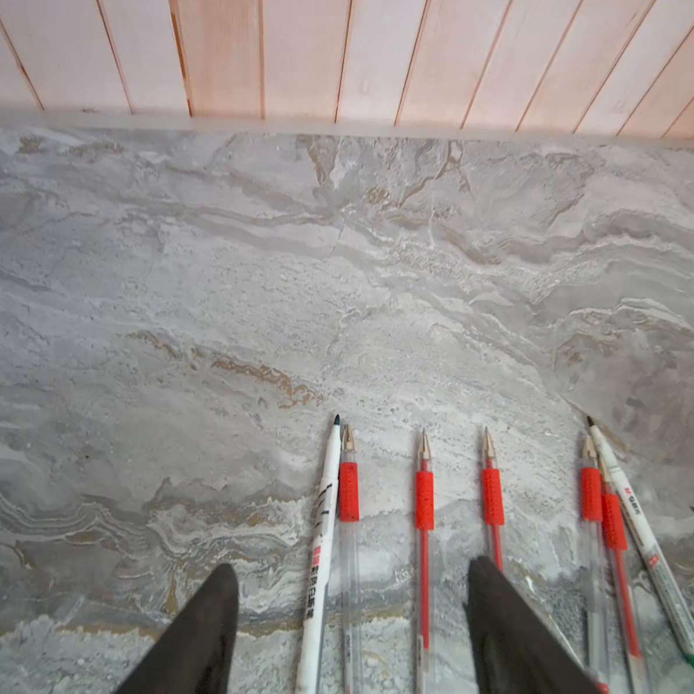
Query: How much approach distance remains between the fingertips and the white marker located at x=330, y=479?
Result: around 10.2 centimetres
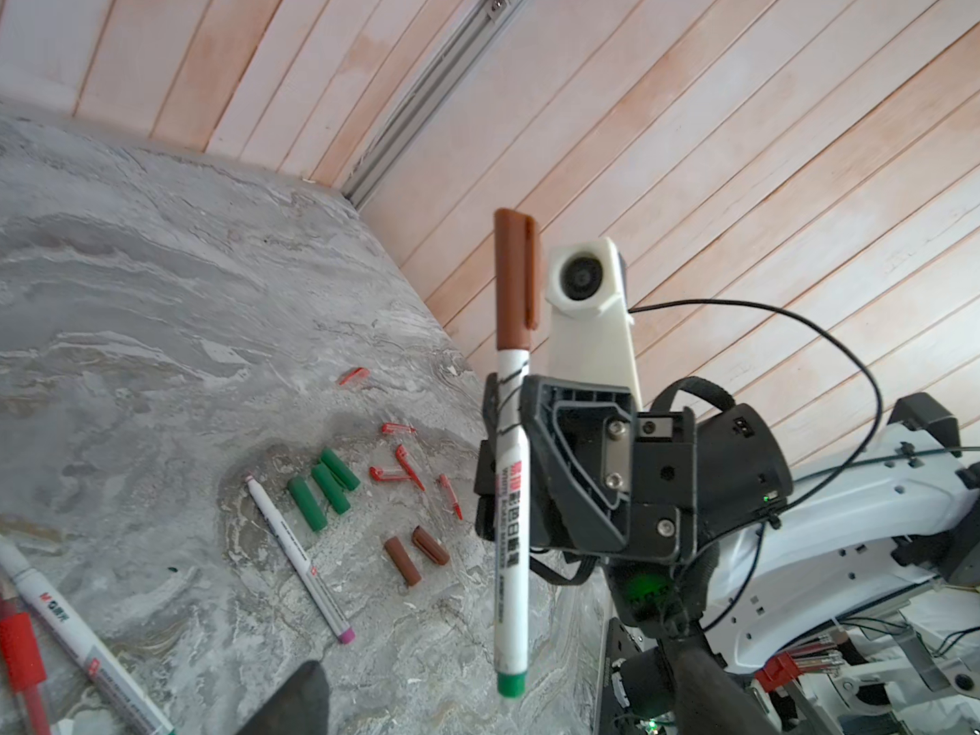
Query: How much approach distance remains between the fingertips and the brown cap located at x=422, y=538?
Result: around 26.3 centimetres
